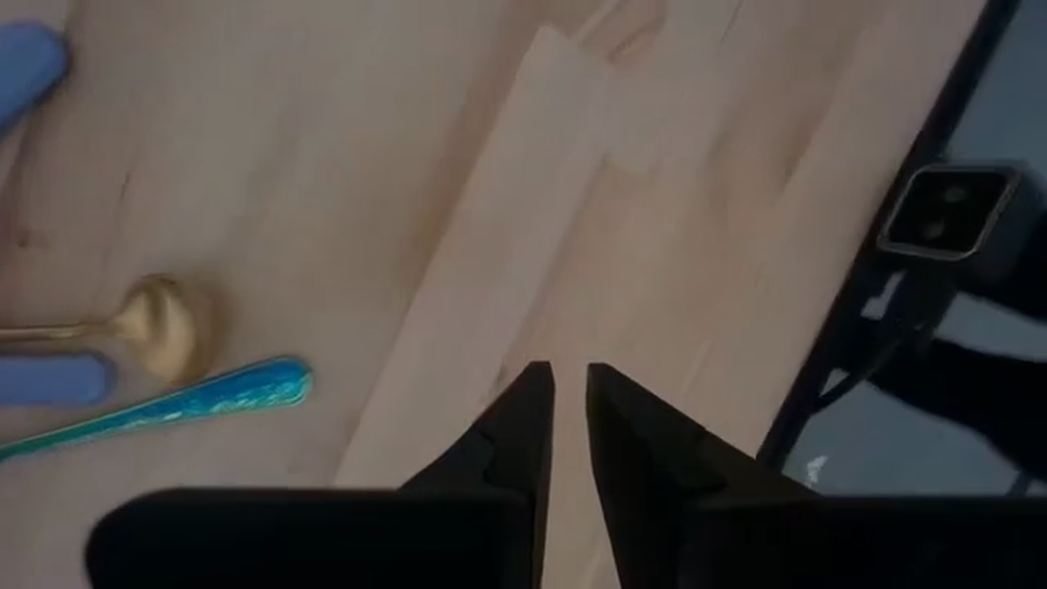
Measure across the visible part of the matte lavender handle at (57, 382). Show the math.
Actual size ≈ 1.8 cm
Edges: (57, 355), (57, 404)
Size in pixels = 404 - 355 = 49 px
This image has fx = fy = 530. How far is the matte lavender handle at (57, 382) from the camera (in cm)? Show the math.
Depth = focal length · actual size / size in pixels = 530 · 1.8 / 49 = 19.5 cm
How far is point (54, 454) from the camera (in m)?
0.191
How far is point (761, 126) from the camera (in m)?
0.250
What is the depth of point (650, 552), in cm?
7.0
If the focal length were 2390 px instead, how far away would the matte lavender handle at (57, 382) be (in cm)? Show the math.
Depth = focal length · actual size / size in pixels = 2390 · 1.8 / 49 = 87.8 cm
